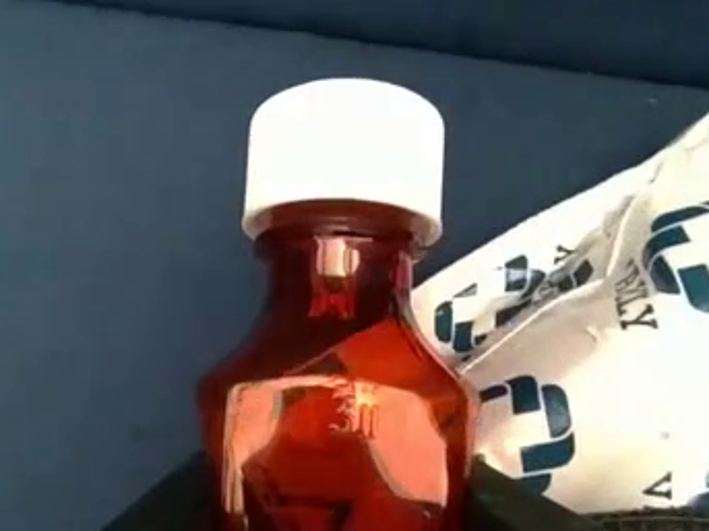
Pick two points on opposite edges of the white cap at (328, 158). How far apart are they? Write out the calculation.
Actual size ≈ 2.5 cm
Edge pixels: (248, 153), (440, 165)
Size in pixels = √((440 − 248)² + (165 − 153)²) = 192 px
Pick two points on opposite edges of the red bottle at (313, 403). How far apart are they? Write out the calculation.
Actual size ≈ 3.5 cm
Edge pixels: (201, 403), (474, 403)
Size in pixels = 474 − 201 = 273 px
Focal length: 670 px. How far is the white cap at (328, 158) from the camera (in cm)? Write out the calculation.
Distance from the camera = focal length × actual size / size in pixels = 670 × 2.5 / 192 = 8.7 cm
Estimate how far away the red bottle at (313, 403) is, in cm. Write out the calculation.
Distance from the camera = focal length × actual size / size in pixels = 670 × 3.5 / 273 = 8.6 cm
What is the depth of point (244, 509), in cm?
8.0
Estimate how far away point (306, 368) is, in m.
0.081
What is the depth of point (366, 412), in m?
0.078
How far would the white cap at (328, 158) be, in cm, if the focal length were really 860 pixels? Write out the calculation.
Distance from the camera = focal length × actual size / size in pixels = 860 × 2.5 / 192 = 11.2 cm
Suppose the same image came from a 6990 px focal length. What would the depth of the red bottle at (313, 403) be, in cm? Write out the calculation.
Distance from the camera = focal length × actual size / size in pixels = 6990 × 3.5 / 273 = 89.6 cm
